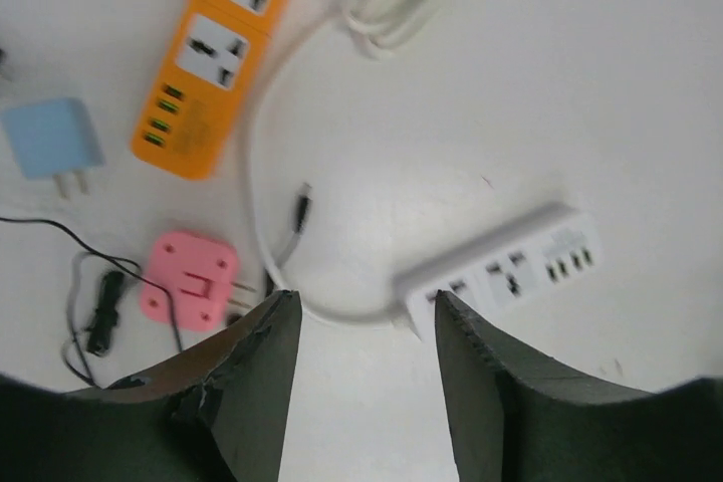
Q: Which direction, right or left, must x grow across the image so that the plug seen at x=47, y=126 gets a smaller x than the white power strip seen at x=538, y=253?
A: right
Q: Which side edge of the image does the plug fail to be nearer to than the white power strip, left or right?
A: right
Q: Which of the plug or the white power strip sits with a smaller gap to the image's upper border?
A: the plug
